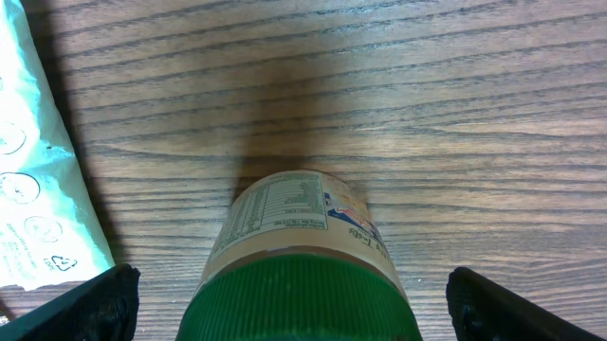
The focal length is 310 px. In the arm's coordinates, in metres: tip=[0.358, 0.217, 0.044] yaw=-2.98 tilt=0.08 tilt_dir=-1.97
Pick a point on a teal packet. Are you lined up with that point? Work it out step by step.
Teal packet: pixel (34, 180)
Going straight down, the gripper lands at: (296, 206)
Error right in the picture ~ -0.094 m
Error up in the picture ~ 0.024 m
Picture right, in the arm's axes = (cos(yaw), sin(yaw)) = (cos(-2.98), sin(-2.98)) = (-0.987, -0.161)
Picture up, in the arm's axes = (-sin(yaw), cos(yaw)) = (0.161, -0.987)
Move = error right * picture right + error up * picture up = -0.094 * (-0.987, -0.161) + 0.024 * (0.161, -0.987) = (0.097, -0.009) m
Goal = tip + move = (0.358, 0.217) + (0.097, -0.009) = (0.455, 0.208) m
Distance to move = sqrt(0.097**2 + (-0.009)**2) = 0.097 m
Lined up (within 0.02 m)? 0.097 >= 0.02, so no
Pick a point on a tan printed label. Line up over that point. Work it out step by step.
Tan printed label: pixel (295, 223)
Going straight down, the gripper lands at: (296, 206)
Error right in the picture ~ -0.002 m
Error up in the picture ~ 0.022 m (as if seen from straight overhead; perspective puts the point's pixel below the landing spot)
Picture right, in the arm's axes = (cos(yaw), sin(yaw)) = (cos(-2.98), sin(-2.98)) = (-0.987, -0.161)
Picture up, in the arm's axes = (-sin(yaw), cos(yaw)) = (0.161, -0.987)
Move = error right * picture right + error up * picture up = -0.002 * (-0.987, -0.161) + 0.022 * (0.161, -0.987) = (0.006, -0.021) m
Goal = tip + move = (0.358, 0.217) + (0.006, -0.021) = (0.364, 0.196) m
Distance to move = sqrt(0.006**2 + (-0.021)**2) = 0.022 m
Lined up before the move (within 0.02 m)? 0.022 >= 0.02, so no
